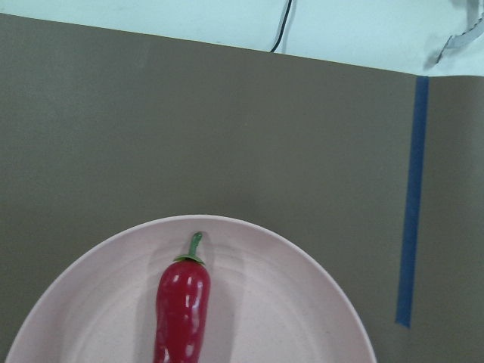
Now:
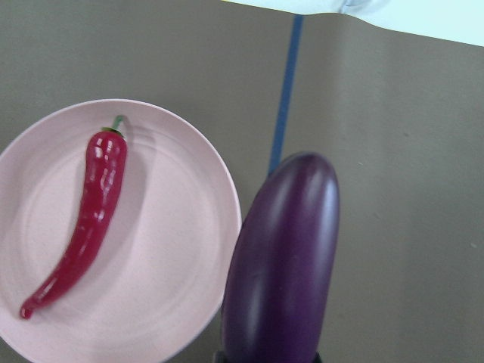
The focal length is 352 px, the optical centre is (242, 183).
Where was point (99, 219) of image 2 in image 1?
out of view
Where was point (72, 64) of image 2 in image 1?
[123, 149]
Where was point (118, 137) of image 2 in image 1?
[199, 267]
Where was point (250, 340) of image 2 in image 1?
out of view
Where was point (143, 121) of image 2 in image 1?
[228, 238]
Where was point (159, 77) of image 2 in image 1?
[240, 167]
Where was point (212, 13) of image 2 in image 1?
[303, 77]
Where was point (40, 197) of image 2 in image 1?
[88, 348]
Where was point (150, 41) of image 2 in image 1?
[224, 117]
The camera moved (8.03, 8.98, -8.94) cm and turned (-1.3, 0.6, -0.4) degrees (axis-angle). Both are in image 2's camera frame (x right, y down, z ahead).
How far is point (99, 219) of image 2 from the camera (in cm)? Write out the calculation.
In image 1: out of view, so can't triangulate
Depth ≈ 29.9 cm
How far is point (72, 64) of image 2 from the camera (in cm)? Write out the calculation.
In image 1: (123, 149)
Lens distortion: small
Corrected for the turn = (123, 149) rotated by (1.3, -0.6, 0.4) degrees = (119, 140)
Parallax in y = 140 − 64 = 76 px
Pixels from centre = 140 − 183 = -43 px
Depth = (focal length × move down − pixels from centre × move ahead) / parallax = (352 × 8.98 − (-43) × (-8.94)) / 76 = (3160.96 − 384.42) / 76 = 2776.54 / 76 = 36.5 cm
